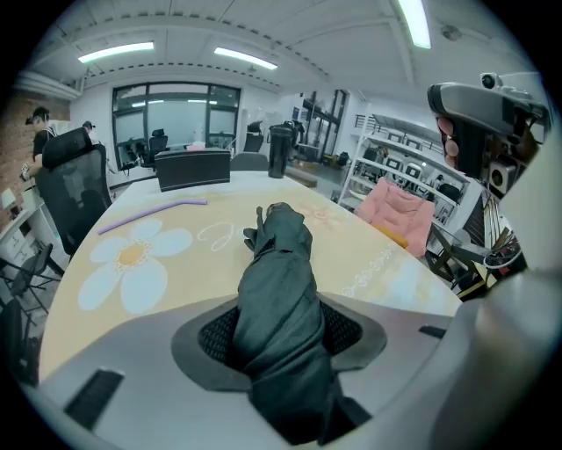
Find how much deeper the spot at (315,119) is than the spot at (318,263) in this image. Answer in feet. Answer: 15.3
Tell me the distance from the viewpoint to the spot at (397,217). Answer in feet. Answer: 3.4
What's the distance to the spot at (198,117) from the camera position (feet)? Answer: 8.9
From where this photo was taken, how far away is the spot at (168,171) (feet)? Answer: 0.9
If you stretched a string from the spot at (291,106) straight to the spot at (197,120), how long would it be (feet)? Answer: 10.8
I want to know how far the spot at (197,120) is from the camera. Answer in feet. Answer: 9.0
